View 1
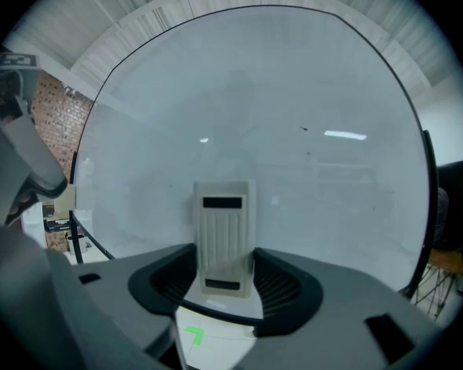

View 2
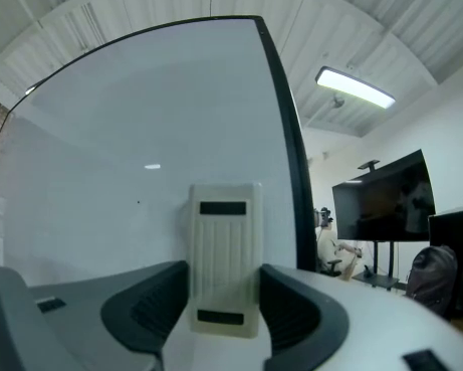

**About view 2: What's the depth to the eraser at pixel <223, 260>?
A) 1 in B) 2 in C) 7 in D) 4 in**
D

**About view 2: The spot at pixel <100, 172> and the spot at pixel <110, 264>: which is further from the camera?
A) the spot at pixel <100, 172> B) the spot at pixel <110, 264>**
A

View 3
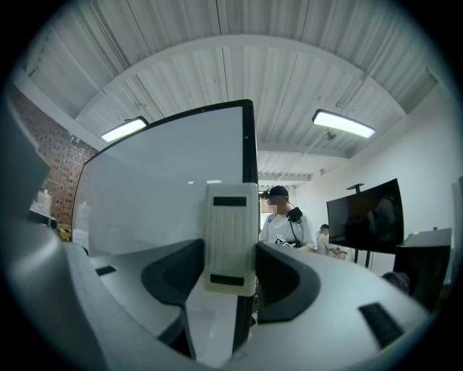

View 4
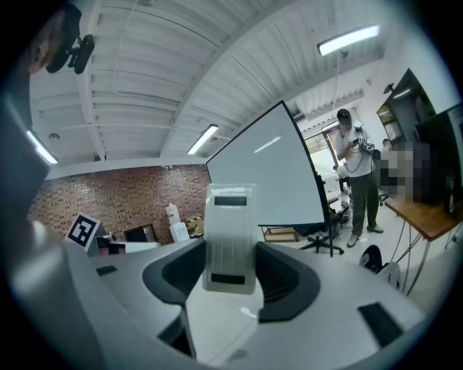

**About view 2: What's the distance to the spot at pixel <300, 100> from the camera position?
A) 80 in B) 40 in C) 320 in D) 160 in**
A

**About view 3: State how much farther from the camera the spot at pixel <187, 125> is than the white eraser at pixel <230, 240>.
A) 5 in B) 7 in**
A

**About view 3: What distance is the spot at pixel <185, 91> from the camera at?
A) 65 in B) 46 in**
B

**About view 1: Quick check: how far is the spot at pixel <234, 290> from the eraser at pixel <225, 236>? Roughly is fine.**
2 in

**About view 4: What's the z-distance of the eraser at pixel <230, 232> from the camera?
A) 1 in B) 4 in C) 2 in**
B

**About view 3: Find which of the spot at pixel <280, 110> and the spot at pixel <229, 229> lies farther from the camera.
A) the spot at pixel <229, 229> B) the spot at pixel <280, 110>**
B

